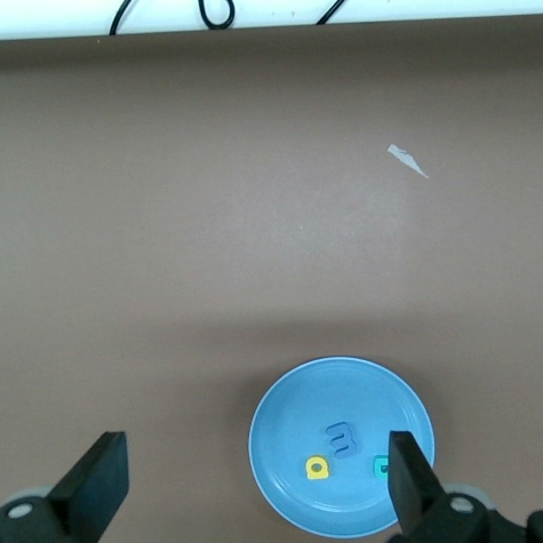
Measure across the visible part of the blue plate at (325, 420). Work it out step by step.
Physical size ≈ 19.6 cm
Edges: (289, 521), (387, 369)
Size in pixels = √((387 - 289)² + (521 - 369)²) = 181 px
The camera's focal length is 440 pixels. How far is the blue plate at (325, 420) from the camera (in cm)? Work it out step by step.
Distance = focal length · physical size / size in pixels = 440 · 19.6 / 181 = 47.6 cm
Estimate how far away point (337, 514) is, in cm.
48.6
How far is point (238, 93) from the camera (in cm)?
48.8
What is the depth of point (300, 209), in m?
0.488
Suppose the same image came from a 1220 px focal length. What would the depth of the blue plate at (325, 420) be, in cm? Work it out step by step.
Distance = focal length · physical size / size in pixels = 1220 · 19.6 / 181 = 132.1 cm
